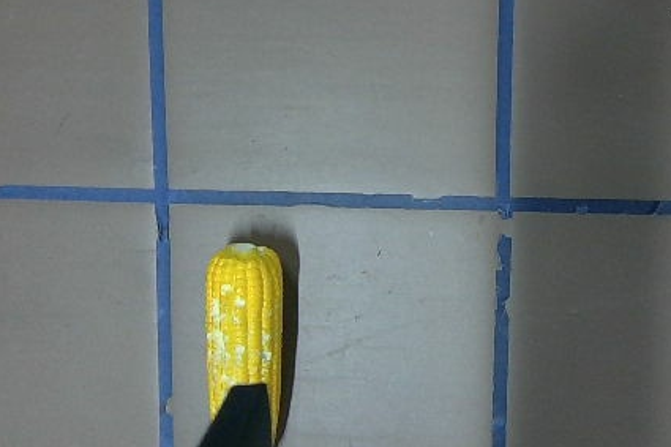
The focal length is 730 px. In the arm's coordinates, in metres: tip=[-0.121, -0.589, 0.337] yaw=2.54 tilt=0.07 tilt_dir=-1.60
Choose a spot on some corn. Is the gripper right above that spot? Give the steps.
Corn: at (243, 323)
Spot straight below the gripper: (473, 193)
Error right in the image ≈ -0.148 m
Error up in the image ≈ -0.075 m
Image right, in the arm's axes = (cos(yaw), sin(yaw)) = (cos(2.54), sin(2.54)) = (-0.824, 0.566)
Image up, in the arm's axes = (-sin(yaw), cos(yaw)) = (-0.566, -0.824)
Move = error right × image right + error up × image up = -0.148 × (-0.824, 0.566) + (-0.075) × (-0.566, -0.824) = (0.164, -0.022) m
Goal = tip + move = (-0.121, -0.589) + (0.164, -0.022) = (0.043, -0.611) m
Distance to move = √(0.164² + (-0.022)²) = 0.165 m
Lined up (within 0.02 m)? 0.165 ≥ 0.02, so no
